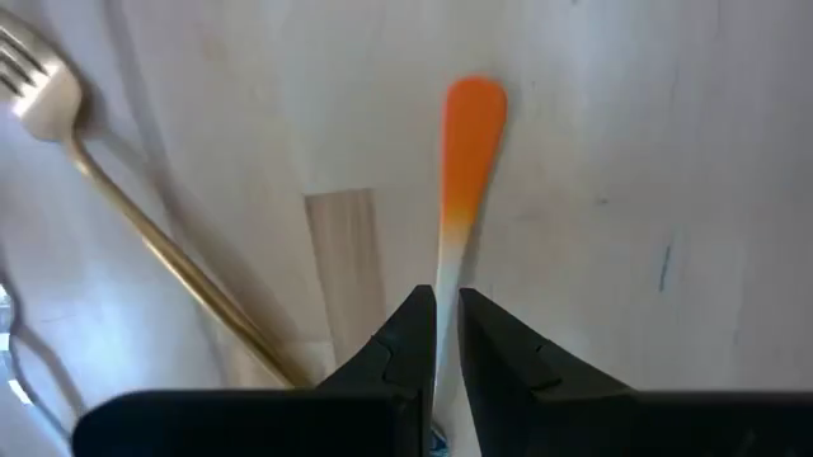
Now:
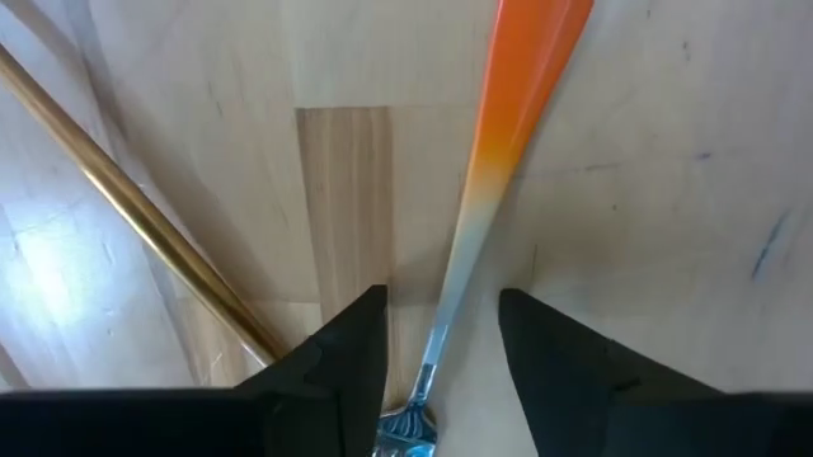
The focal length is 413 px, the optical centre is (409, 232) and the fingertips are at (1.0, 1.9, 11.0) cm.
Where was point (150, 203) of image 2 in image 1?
[201, 273]
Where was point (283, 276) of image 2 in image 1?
[303, 321]
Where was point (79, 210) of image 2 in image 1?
[151, 283]
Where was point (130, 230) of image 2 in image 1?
[187, 295]
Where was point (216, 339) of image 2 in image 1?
[252, 376]
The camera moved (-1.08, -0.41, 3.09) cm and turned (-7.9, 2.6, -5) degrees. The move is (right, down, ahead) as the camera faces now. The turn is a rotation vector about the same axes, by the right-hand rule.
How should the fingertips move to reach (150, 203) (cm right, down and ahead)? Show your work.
Same point in image 1: (201, 273)
Lens distortion: small
With the camera's turn undone = (201, 273) rotated by (7.9, -2.6, 5) degrees = (177, 197)
Shift in x = 177 − 150 = 27 px
Pixels from centre = 177 − 409 = -232 px
Depth = (focal length × move right − pixels from centre × move ahead) / shift = (413 × (-1.08) − (-232) × 3.09) / 27 = (-446.04 − (-716.88)) / 27 = 270.84 / 27 = 10.0 cm
Right of the camera = (x − centre x) × depth / focal length = (150 − 409) × 10.0 / 413 = -6.3 cm
Down from the camera = (y − centre y) × depth / focal length = (203 − 232) × 10.0 / 413 = -0.7 cm
Offset = (right, down, depth) − fingertips = (-6.3, -0.7, 10.0) − (1.0, 1.9, 11.0) = (-7.3, -2.6, -1.0) cm
Between the fingers? no
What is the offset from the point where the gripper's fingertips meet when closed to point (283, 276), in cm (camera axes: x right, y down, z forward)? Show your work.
Same point in image 1: (303, 321)
Lens distortion: small
With the camera's turn undone = (303, 321) rotated by (7.9, -2.6, 5) degrees = (280, 253)
Shift in y = 253 − 276 = -23 px
Pixels from centre = 253 − 232 = 21 px
Depth = (focal length × move down − pixels from centre × move ahead) / shift = (413 × (-0.41) − 21 × 3.09) / (-23) = (-169.33 − 64.89) / (-23) = -234.22 / (-23) = 10.2 cm
Right of the camera = (x − centre x) × depth / focal length = (283 − 409) × 10.2 / 413 = -3.1 cm
Down from the camera = (y − centre y) × depth / focal length = (276 − 232) × 10.2 / 413 = 1.1 cm
Offset = (right, down, depth) − fingertips = (-3.1, 1.1, 10.2) − (1.0, 1.9, 11.0) = (-4.1, -0.8, -0.8) cm
Between the fingers? maybe
